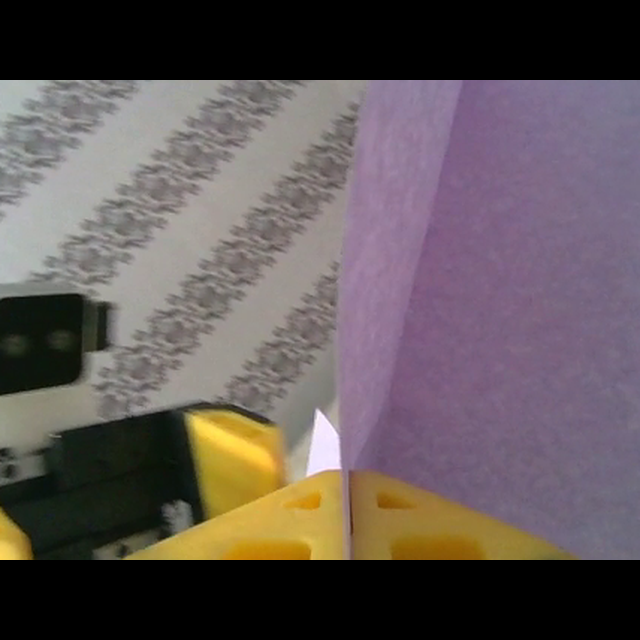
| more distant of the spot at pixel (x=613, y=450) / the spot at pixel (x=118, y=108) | the spot at pixel (x=118, y=108) |
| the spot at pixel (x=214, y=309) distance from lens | 766 mm |
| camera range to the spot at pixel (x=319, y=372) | 823 mm |
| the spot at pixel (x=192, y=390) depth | 766 mm |
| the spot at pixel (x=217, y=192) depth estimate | 752 mm |
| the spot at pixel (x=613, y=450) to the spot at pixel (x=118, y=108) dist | 679 mm |
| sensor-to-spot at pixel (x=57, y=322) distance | 252 mm |
